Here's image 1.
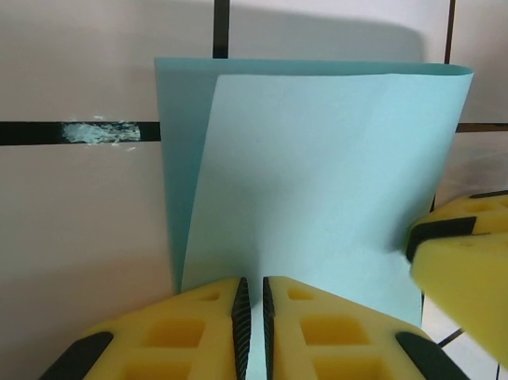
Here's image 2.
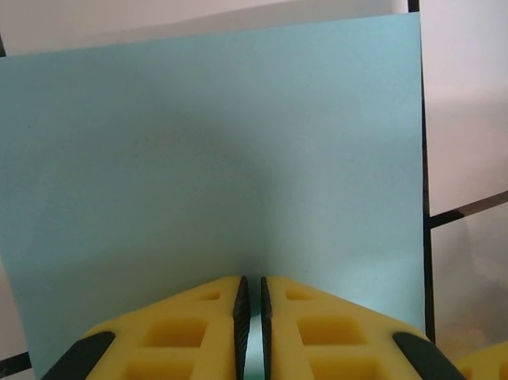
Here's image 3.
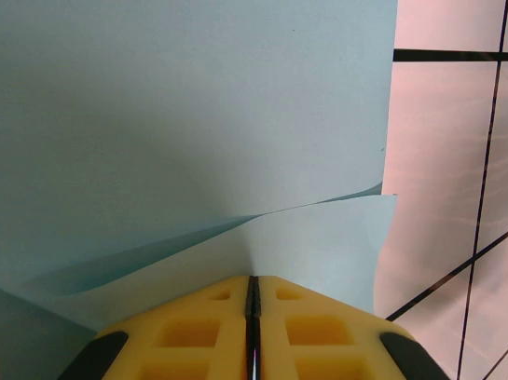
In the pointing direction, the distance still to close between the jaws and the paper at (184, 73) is 0.5 cm.
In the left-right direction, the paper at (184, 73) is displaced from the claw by 1.4 cm left.
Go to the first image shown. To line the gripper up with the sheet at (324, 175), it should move 2.0 cm right and 2.3 cm up.
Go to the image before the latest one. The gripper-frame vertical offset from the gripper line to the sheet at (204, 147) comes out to 3.8 cm up.
